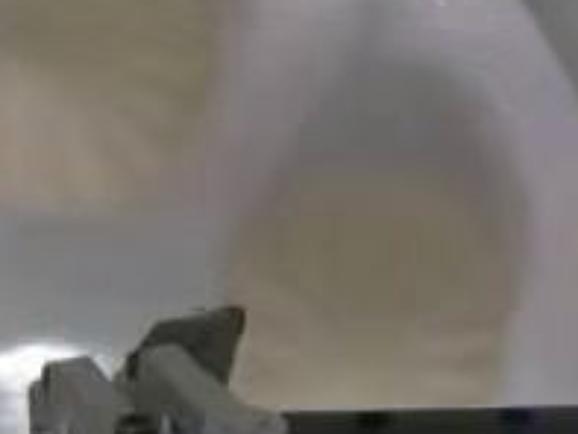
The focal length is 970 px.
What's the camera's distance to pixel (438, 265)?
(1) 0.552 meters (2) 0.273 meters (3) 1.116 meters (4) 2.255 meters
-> (2)
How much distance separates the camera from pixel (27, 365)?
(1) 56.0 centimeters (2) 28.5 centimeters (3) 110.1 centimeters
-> (2)
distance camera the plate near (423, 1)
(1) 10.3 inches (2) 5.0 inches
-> (1)
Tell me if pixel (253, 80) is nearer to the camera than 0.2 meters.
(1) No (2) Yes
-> (1)
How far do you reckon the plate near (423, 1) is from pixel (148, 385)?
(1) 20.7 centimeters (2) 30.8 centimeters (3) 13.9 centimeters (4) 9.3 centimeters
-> (3)
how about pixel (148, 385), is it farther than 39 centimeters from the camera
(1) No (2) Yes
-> (1)
